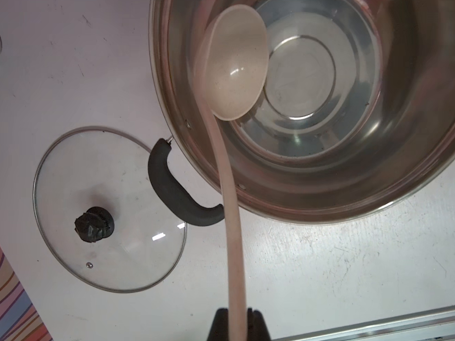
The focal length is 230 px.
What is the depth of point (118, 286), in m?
0.39
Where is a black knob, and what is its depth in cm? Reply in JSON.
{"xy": [94, 225], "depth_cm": 31.0}
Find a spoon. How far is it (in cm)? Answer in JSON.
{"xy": [236, 65], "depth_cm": 22.6}
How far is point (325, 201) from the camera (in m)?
0.23
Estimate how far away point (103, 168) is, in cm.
34.0
